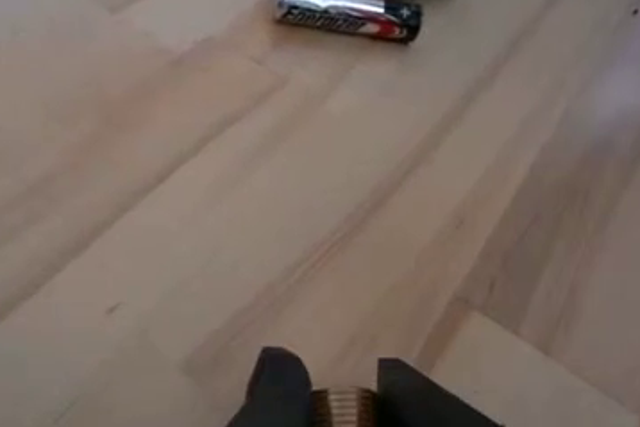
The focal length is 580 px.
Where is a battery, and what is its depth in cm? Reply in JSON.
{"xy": [349, 13], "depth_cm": 14.7}
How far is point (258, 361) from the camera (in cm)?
10.0
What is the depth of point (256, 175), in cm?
11.9
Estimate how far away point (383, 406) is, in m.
0.09
